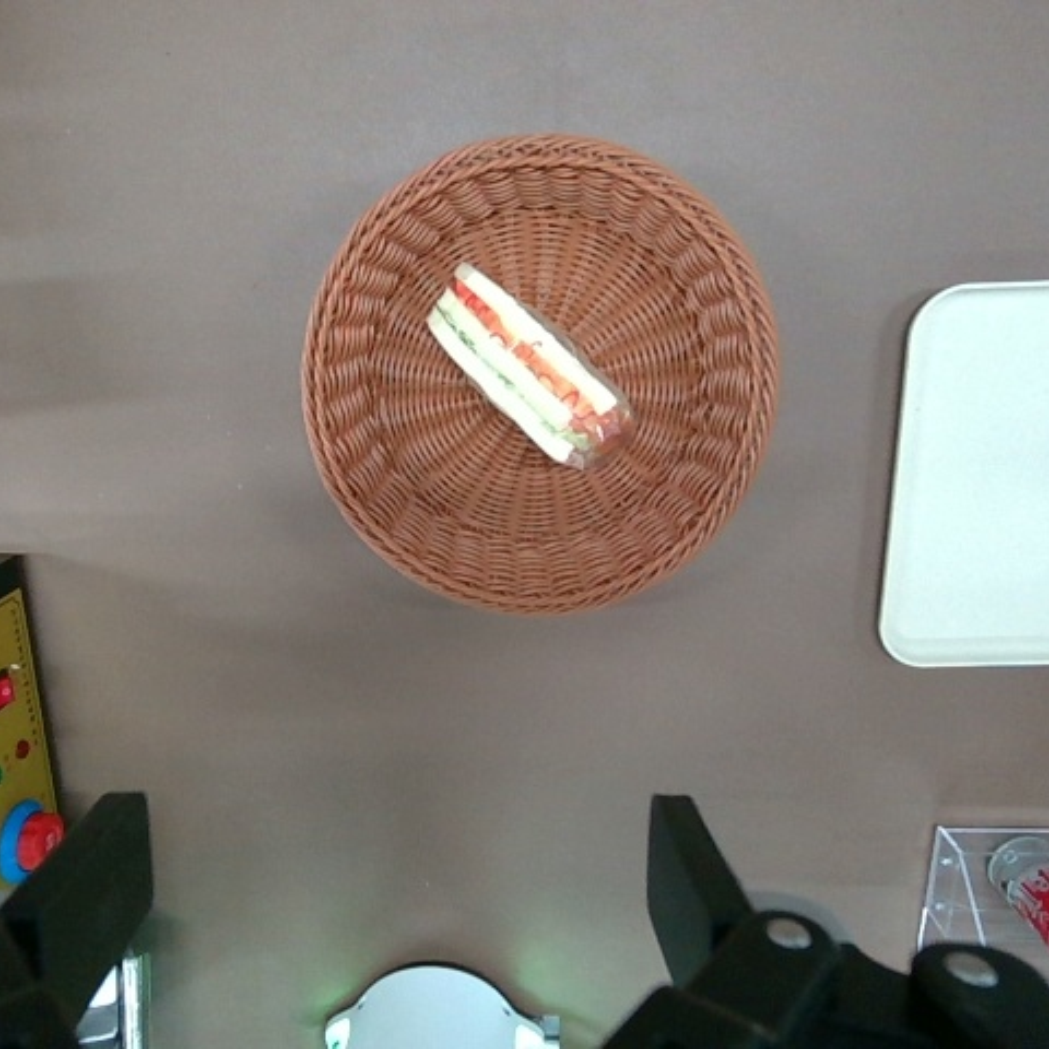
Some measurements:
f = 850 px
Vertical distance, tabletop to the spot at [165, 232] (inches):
0
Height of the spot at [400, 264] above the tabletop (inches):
1
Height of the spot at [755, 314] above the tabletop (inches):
2
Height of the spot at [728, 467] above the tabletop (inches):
2
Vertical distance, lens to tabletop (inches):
23
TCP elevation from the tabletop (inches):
17
